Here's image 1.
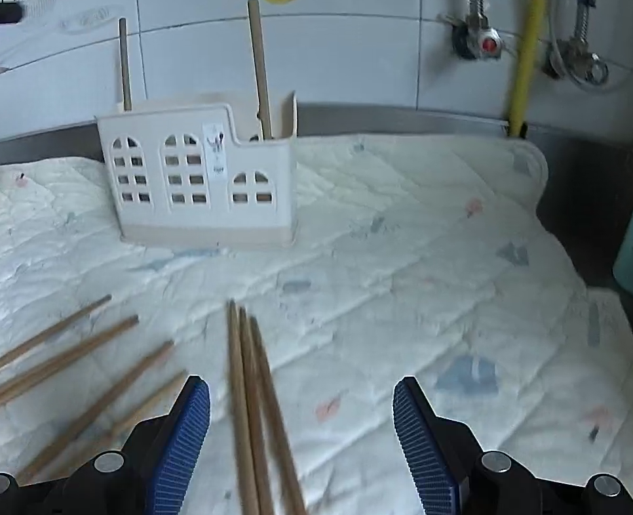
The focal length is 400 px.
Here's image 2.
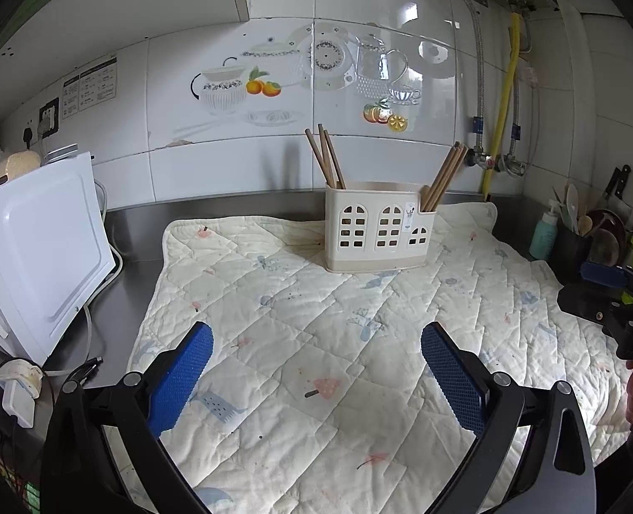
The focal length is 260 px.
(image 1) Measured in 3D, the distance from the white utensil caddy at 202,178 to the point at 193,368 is 18 cm.
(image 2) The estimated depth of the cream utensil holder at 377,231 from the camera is 41 cm.
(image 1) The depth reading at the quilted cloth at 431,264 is 36 cm.
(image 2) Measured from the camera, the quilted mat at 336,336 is 31 cm away.
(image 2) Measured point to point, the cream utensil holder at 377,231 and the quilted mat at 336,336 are 19 cm apart.
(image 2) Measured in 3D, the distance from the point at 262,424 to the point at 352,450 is 8 cm.
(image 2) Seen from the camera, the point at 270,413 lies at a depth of 21 cm.
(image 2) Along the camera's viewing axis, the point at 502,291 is 38 cm out.
